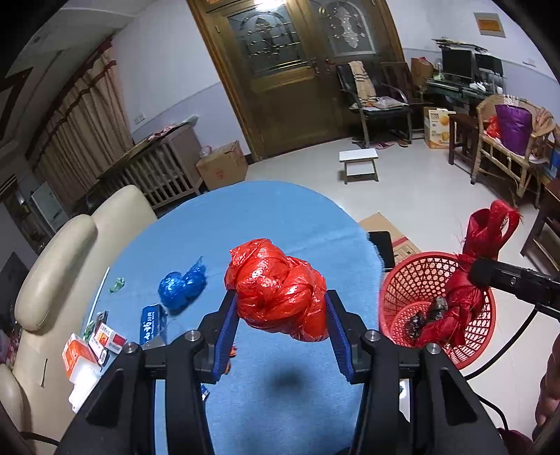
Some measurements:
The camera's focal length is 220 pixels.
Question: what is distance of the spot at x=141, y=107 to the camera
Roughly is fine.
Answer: 1.9 m

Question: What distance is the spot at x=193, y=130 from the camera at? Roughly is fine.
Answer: 2.2 m

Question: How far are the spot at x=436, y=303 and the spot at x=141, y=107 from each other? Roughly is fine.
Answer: 3.1 m

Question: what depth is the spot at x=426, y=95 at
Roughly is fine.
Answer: 1.6 m

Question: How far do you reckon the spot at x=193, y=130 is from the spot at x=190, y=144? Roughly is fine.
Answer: 0.3 m

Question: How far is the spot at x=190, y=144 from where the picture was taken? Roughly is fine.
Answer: 2.1 m

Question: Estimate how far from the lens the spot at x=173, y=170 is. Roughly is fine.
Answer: 1.9 m

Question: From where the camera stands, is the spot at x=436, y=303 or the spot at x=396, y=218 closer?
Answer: the spot at x=436, y=303

